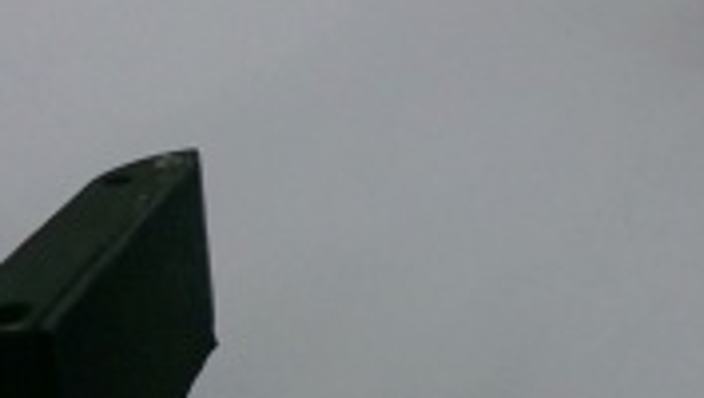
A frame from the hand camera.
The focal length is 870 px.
Prompt: how far pixel (x=582, y=300) from pixel (x=379, y=105)
Answer in centimeters. Return JSON.
Response: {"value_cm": 11.5}

Prompt: Which is more close to camera, pixel (x=320, y=45) or pixel (x=674, y=336)? Return JSON.
Response: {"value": "pixel (x=674, y=336)"}

Prompt: I want to know how far pixel (x=582, y=300) is from the camera. Answer in centimeters. Return JSON.
Response: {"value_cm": 27.3}

Prompt: Measure how far pixel (x=33, y=145) and pixel (x=320, y=45) are from each other. Answer in centimeters. Return JSON.
Response: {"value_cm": 11.8}

Prompt: From the camera's point of view, is pixel (x=33, y=145) more than 65 cm away? Return JSON.
Response: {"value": false}

